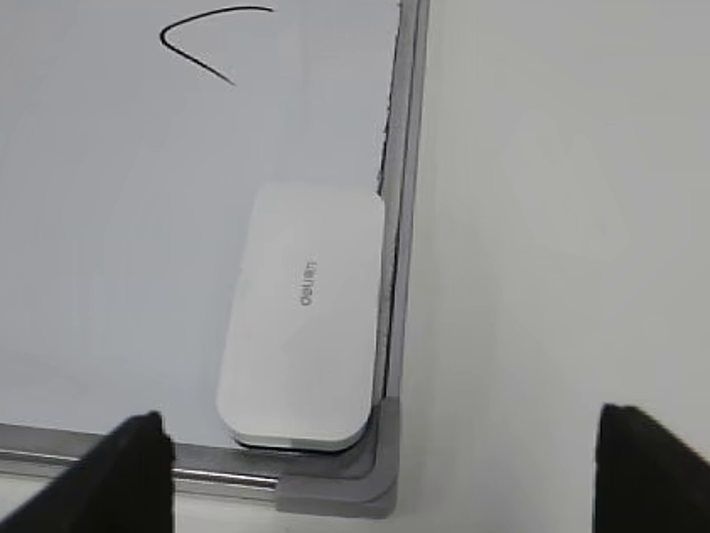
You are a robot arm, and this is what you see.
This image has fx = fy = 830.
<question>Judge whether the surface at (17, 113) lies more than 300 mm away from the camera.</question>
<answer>Yes.</answer>
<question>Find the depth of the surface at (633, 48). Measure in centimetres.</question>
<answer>It's about 50.7 cm away.</answer>
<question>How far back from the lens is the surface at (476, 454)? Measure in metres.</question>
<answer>Roughly 0.346 m from the viewpoint.</answer>
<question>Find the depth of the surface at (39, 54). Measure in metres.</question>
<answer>0.467 m, roughly.</answer>
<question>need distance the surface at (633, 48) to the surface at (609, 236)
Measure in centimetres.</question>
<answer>It comes to 15.3 cm.</answer>
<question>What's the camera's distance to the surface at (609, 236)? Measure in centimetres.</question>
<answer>Roughly 41.8 cm from the viewpoint.</answer>
